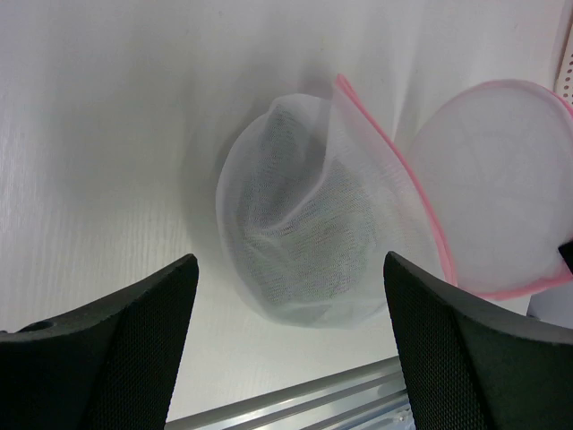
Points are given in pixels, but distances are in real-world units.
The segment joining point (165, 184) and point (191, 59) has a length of 8.1 cm.
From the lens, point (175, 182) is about 23.0 cm away.
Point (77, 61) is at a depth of 18.7 cm.
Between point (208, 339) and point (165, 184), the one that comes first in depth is point (165, 184).
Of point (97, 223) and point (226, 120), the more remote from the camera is point (226, 120).
